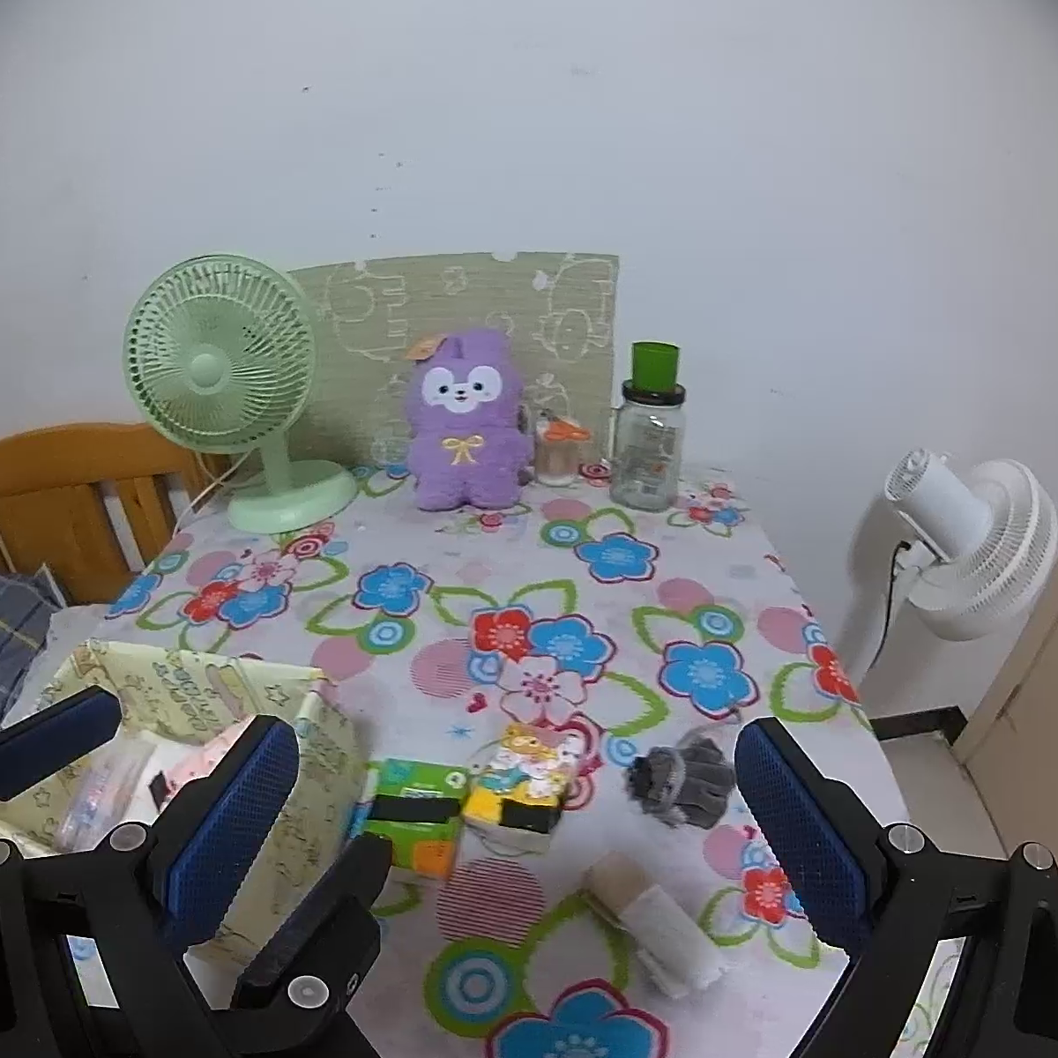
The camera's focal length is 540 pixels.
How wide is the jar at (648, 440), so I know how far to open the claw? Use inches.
3.0 in wide.
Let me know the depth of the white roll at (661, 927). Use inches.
It's about 9.0 in away.
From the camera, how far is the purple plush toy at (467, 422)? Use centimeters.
Estimated at 59.7 cm.
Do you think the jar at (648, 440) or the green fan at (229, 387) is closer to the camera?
The green fan is nearer the lens.
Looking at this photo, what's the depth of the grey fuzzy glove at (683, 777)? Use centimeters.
28.4 cm.
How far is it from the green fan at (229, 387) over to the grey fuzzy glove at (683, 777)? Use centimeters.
51.3 cm
